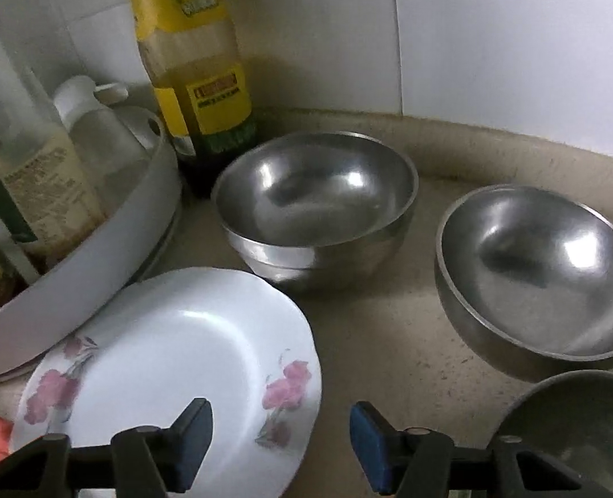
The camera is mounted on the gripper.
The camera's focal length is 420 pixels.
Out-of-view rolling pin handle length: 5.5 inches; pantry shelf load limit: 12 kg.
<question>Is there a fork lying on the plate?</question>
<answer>No, there isn't.</answer>
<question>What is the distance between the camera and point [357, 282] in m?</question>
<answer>about 0.247 meters</answer>
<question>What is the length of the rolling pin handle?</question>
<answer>The rolling pin handle is 5.5 inches long.</answer>
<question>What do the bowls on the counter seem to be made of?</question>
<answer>The bowls seem to be made of shiny metal, such as stainless steel.</answer>
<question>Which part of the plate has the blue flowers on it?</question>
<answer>The flowers are pink, near the rim.</answer>
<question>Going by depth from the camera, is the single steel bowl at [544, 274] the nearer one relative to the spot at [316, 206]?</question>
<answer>yep</answer>
